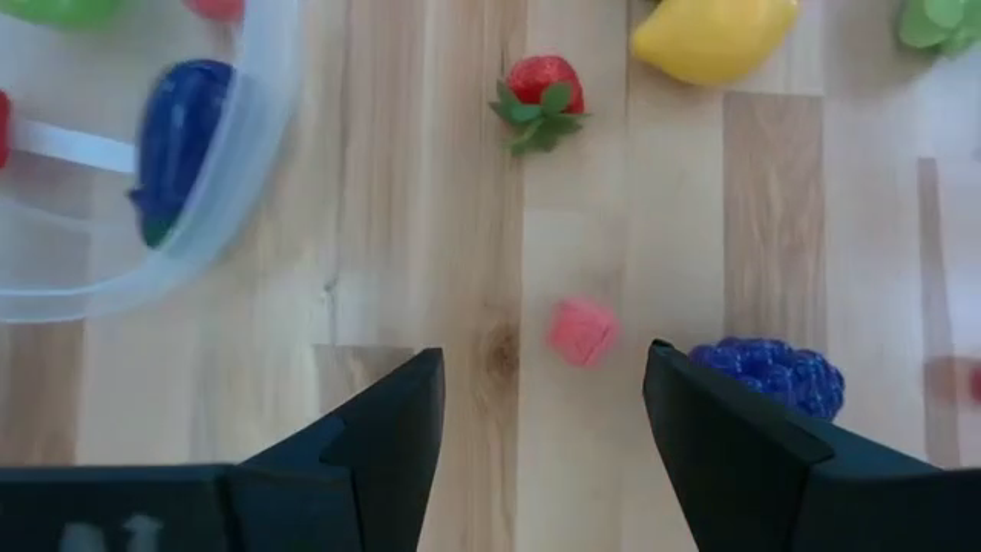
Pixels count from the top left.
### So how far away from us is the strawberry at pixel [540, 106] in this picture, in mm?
185 mm

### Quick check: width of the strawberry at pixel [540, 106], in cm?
3.1 cm

